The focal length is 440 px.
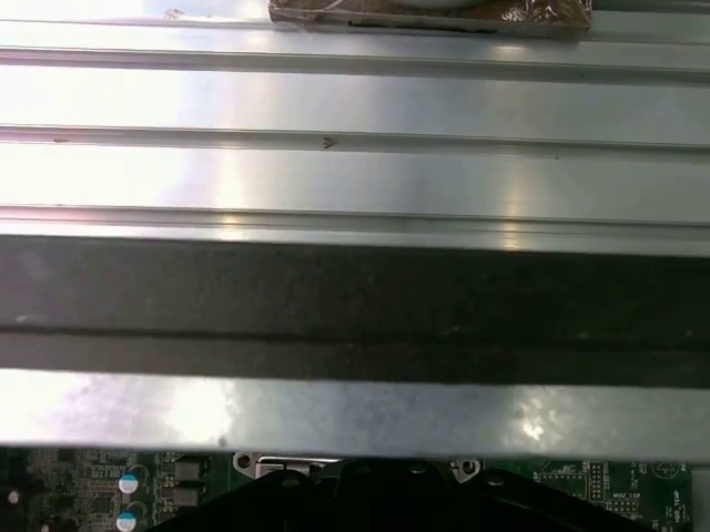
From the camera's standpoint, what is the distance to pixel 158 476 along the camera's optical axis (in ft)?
0.597

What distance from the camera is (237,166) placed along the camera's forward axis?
220mm

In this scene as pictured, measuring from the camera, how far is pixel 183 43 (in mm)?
220

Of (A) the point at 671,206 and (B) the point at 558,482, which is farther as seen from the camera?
(A) the point at 671,206

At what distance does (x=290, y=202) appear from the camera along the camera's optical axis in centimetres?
22.0

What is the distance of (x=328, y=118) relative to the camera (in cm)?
21.9

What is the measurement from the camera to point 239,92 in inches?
8.63

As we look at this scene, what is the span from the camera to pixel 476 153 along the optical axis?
0.222m

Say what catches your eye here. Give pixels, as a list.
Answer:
- dark matte band (355, 309)

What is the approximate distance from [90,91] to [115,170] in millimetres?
42

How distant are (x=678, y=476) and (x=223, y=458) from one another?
0.193 m

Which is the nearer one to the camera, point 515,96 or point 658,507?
point 658,507

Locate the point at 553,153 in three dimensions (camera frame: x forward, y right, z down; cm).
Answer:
(22.1, 10.1, -5.9)

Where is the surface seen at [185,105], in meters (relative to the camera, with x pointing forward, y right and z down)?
(0.219, -0.083, -0.083)

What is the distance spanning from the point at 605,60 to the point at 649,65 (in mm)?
22

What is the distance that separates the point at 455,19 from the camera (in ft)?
0.701

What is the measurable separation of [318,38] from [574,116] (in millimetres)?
135
